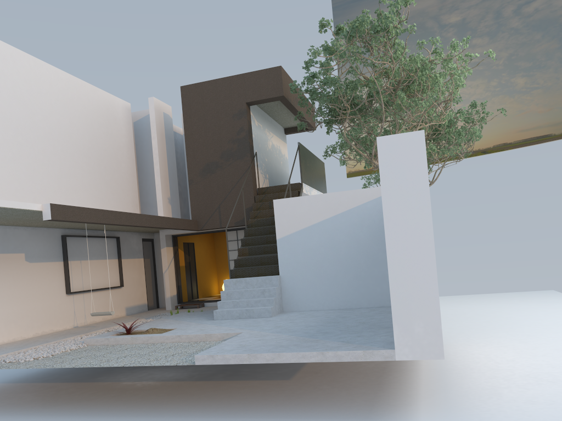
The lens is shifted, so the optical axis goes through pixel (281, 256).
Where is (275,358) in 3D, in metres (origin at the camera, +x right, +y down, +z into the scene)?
(-0.06, 1.15, 5.46)

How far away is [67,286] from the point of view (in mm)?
10466

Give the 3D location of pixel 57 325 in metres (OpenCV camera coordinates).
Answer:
(-4.69, 1.45, 10.18)

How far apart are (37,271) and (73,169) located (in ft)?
8.59

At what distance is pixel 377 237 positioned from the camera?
29.8 feet

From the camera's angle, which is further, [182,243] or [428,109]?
[182,243]

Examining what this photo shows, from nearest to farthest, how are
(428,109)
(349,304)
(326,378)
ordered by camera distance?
(326,378) → (349,304) → (428,109)

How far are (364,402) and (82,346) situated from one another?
478cm

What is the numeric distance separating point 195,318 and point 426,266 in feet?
19.7

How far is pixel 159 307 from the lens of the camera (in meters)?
14.1

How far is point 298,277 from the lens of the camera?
953 cm

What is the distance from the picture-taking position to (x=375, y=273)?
29.8ft

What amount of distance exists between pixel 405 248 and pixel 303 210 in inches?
181

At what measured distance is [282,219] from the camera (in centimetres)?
960

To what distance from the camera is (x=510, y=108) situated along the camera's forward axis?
19.9 m

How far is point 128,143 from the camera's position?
1326 centimetres

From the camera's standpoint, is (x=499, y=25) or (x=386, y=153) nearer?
(x=386, y=153)

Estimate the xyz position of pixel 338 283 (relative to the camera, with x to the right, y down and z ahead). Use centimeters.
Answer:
(111, 53, 930)

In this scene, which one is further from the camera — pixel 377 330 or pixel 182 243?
pixel 182 243

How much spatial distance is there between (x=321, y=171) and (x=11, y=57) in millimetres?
8429

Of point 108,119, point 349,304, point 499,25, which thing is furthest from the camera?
point 499,25

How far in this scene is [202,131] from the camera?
12.4 metres

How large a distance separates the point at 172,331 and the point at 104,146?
6.37m
